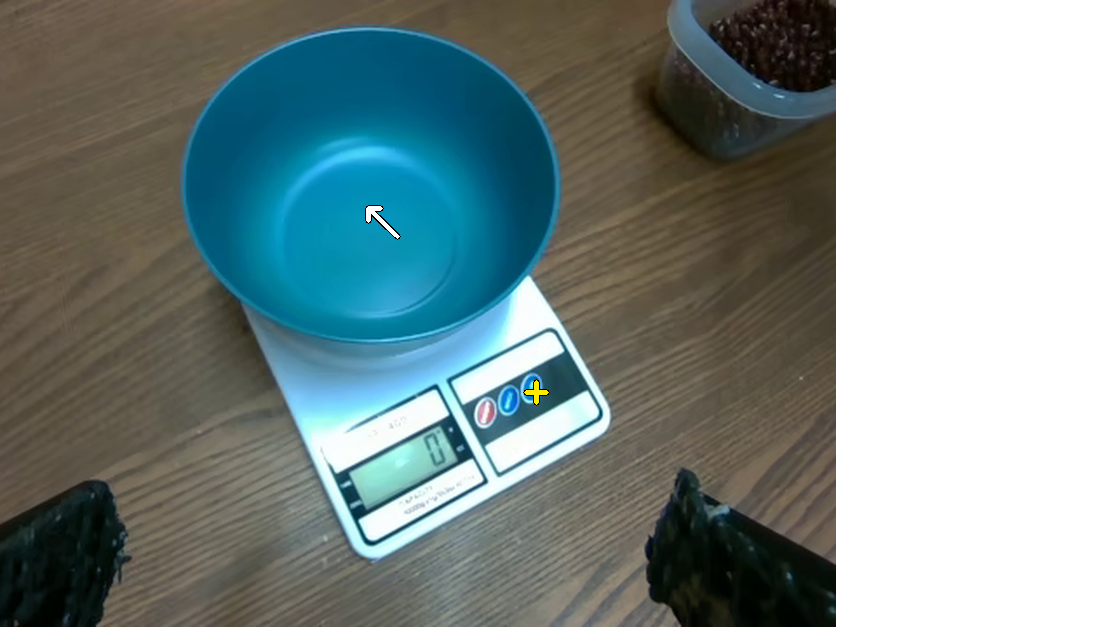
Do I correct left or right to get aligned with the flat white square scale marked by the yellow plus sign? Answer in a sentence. It's right for the flat white square scale marked by the yellow plus sign.
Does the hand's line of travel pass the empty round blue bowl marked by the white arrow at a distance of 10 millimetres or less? no
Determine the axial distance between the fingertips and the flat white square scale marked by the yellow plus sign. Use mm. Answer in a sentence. The flat white square scale marked by the yellow plus sign is 180 millimetres ahead.
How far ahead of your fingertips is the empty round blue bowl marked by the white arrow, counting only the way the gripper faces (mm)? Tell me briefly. Looks like 237 millimetres.
